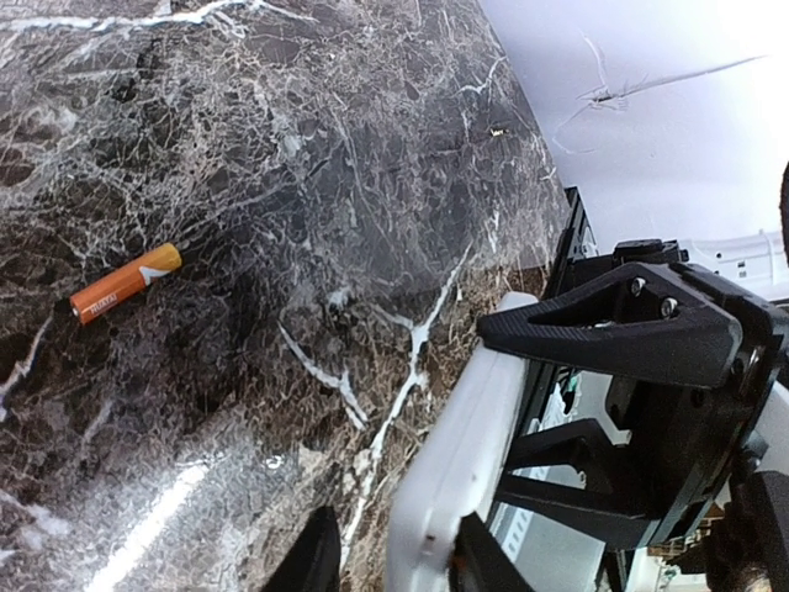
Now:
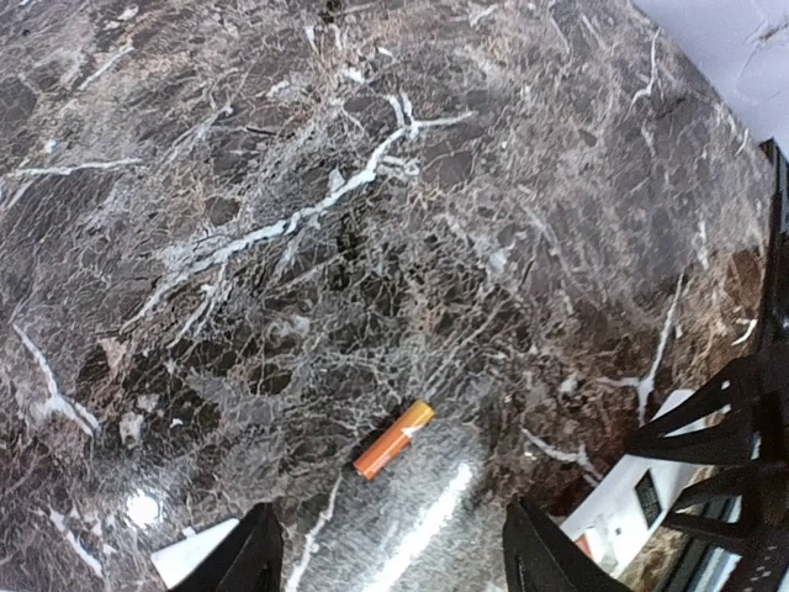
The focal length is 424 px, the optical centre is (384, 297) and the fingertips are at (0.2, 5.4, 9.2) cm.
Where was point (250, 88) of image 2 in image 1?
out of view
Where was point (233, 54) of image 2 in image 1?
out of view
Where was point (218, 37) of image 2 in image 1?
out of view
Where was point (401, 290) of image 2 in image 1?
[184, 127]
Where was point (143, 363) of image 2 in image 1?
out of view
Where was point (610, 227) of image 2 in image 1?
[410, 170]
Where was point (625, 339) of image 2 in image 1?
[405, 277]
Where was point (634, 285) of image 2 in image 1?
[422, 231]
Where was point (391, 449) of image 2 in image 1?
[120, 291]
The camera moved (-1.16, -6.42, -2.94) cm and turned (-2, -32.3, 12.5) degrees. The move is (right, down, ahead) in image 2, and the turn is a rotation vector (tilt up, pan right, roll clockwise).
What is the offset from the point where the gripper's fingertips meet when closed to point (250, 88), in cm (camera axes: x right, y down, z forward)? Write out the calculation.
Match in image 1: out of view, so can't triangulate
Depth by eye ≈ 21.0 cm
Right of the camera ≈ -7.5 cm
Down from the camera ≈ -11.7 cm
Offset = (right, down, depth) - fingertips = (-7.5, -11.7, 21.0) - (0.2, 5.4, 9.2) = (-7.7, -17.1, 11.8) cm
If I closed now, would that point be between the fingertips? no
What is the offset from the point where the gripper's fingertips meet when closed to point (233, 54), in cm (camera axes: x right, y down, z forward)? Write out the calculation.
Match in image 1: out of view, so can't triangulate
Depth by eye ≈ 21.2 cm
Right of the camera ≈ -8.9 cm
Down from the camera ≈ -14.4 cm
Offset = (right, down, depth) - fingertips = (-8.9, -14.4, 21.2) - (0.2, 5.4, 9.2) = (-9.1, -19.8, 12.0) cm
If I closed now, would that point be between the fingertips? no
